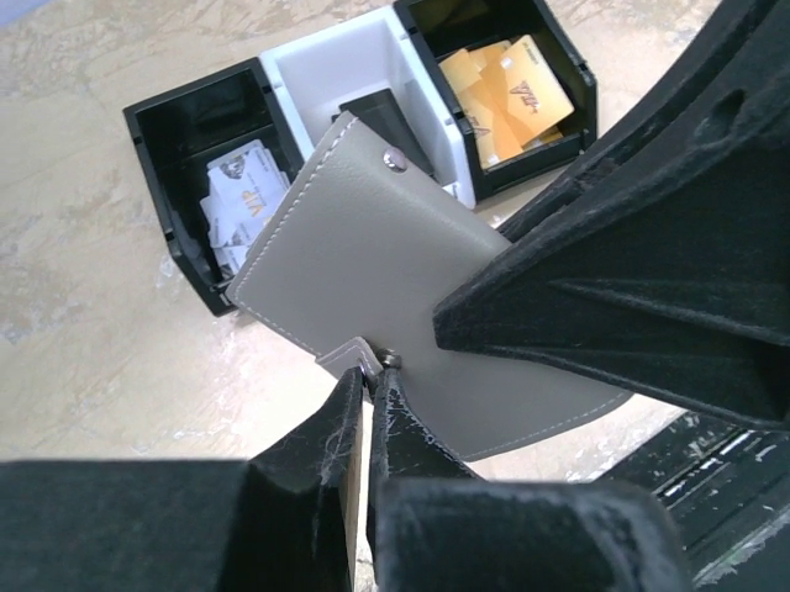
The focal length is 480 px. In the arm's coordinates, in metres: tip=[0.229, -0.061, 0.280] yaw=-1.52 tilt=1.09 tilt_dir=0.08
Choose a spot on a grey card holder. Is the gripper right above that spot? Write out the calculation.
Grey card holder: at (365, 246)
Going straight down, the gripper lands at: (401, 410)
Offset right in the picture ≈ 0.001 m
Offset up in the picture ≈ 0.030 m
Picture right, in the arm's axes = (cos(yaw), sin(yaw)) = (cos(-1.52), sin(-1.52)) = (0.051, -0.999)
Picture up, in the arm's axes = (-sin(yaw), cos(yaw)) = (0.999, 0.051)
Move = offset right × picture right + offset up × picture up = 0.001 × (0.051, -0.999) + 0.030 × (0.999, 0.051) = (0.030, 0.001) m
Goal = tip + move = (0.229, -0.061) + (0.030, 0.001) = (0.259, -0.060) m
Length of the move = √(0.030² + 0.001²) = 0.030 m
Lined up (within 0.02 m)? 0.030 ≥ 0.02, so no
